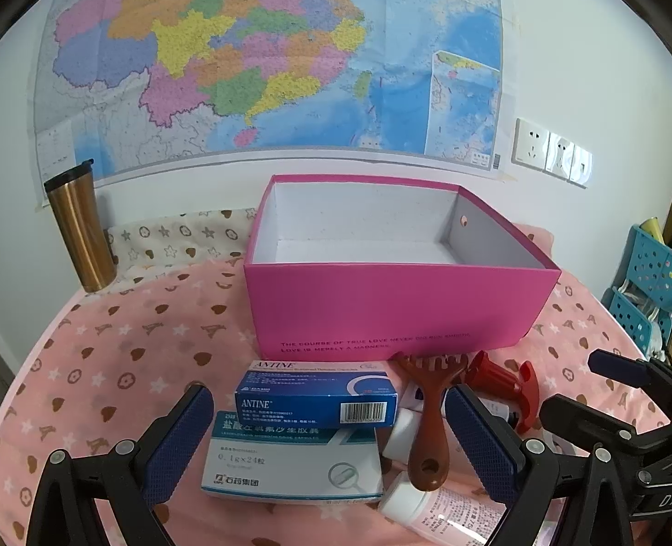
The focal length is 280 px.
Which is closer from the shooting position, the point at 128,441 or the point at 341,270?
the point at 128,441

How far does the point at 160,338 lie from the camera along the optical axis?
25.7 centimetres

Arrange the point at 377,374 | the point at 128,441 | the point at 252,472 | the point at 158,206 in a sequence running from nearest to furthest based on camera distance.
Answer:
1. the point at 128,441
2. the point at 252,472
3. the point at 377,374
4. the point at 158,206

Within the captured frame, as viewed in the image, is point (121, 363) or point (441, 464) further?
point (121, 363)

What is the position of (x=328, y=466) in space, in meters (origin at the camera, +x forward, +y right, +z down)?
(0.149, -0.004, 0.122)

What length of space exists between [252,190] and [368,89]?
0.779 feet

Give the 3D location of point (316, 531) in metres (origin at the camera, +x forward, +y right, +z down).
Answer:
(0.120, -0.011, 0.158)

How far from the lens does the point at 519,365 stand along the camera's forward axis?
24.6 centimetres

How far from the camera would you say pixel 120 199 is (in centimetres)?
39.2

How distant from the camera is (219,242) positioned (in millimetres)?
425

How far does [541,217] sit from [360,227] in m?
0.397

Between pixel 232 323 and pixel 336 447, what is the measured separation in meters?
0.180

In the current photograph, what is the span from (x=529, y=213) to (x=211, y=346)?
592mm

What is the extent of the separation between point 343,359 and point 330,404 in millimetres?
81

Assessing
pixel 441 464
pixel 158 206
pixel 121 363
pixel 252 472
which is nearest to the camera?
pixel 441 464

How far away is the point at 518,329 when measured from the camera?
251 mm

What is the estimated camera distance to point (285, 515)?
128mm

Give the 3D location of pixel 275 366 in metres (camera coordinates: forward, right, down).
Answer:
(0.209, -0.048, 0.073)

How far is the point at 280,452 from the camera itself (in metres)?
0.155

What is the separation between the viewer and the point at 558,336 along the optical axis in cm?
28.3

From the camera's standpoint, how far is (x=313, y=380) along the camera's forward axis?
18.6cm

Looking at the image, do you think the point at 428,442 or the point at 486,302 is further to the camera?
the point at 486,302

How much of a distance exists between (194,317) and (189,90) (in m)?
0.340
